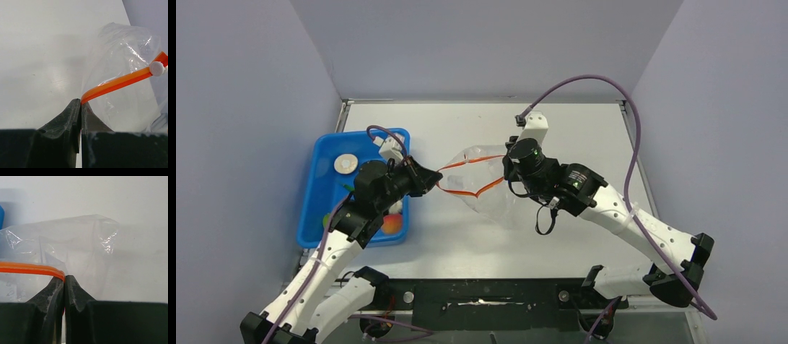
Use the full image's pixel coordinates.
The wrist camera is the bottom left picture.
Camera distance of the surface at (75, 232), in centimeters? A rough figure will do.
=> 47 cm
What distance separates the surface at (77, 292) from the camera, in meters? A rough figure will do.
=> 0.10 m
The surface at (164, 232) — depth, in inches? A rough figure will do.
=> 17 in
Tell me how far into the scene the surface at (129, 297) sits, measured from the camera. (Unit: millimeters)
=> 416 mm
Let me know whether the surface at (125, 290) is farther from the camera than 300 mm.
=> yes
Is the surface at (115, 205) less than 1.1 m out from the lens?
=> yes
